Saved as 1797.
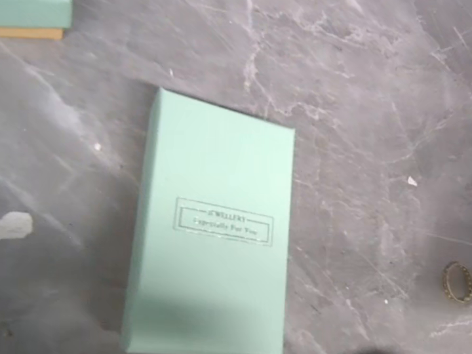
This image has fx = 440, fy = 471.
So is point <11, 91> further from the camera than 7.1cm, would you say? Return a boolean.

True

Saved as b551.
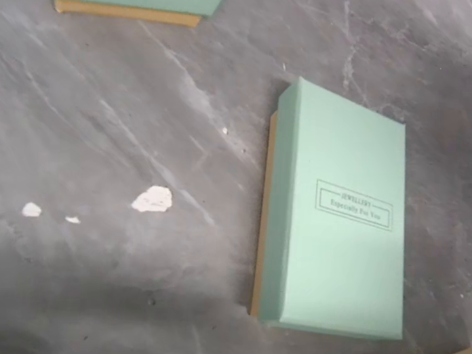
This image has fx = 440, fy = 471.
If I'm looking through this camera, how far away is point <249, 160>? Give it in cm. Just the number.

17.2

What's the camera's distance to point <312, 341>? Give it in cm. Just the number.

16.1

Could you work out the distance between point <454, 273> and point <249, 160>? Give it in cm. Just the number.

11.6

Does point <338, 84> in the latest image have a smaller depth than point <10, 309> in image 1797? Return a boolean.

False

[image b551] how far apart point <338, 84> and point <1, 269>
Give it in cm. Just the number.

14.6

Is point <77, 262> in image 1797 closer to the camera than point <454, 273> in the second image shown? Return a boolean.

True

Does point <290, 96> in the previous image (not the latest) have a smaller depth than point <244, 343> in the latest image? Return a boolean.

False

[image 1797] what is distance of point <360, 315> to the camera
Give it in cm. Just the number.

18.6

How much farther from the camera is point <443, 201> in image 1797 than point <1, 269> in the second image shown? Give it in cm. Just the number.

9.1

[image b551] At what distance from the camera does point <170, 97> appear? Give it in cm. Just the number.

16.6

